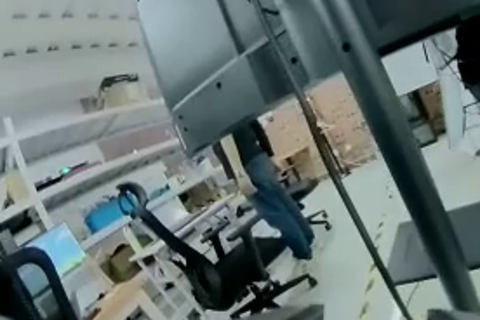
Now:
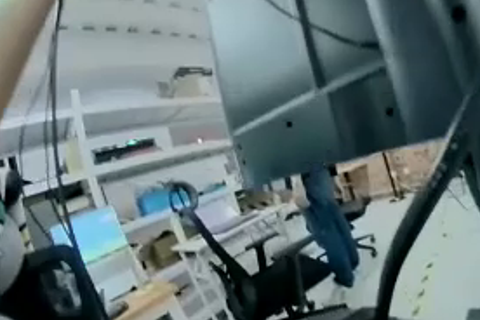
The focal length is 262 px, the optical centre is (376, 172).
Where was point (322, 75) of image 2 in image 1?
[241, 44]
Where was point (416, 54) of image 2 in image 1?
[305, 15]
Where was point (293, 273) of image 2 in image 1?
[252, 254]
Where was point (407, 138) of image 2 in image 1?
[310, 78]
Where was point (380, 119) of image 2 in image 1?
[287, 68]
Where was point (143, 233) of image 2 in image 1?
[99, 249]
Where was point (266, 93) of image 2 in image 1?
[198, 68]
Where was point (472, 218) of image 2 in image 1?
hidden
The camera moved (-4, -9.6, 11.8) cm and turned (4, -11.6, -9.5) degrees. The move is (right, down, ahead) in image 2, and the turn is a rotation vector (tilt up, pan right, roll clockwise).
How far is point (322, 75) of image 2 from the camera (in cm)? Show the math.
In image 1: (241, 44)
Lens distortion: too large to triangulate
Estimated depth ~ 38.0 cm
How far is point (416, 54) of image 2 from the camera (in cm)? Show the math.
In image 1: (305, 15)
Lens distortion: too large to triangulate
Estimated depth ~ 29.0 cm
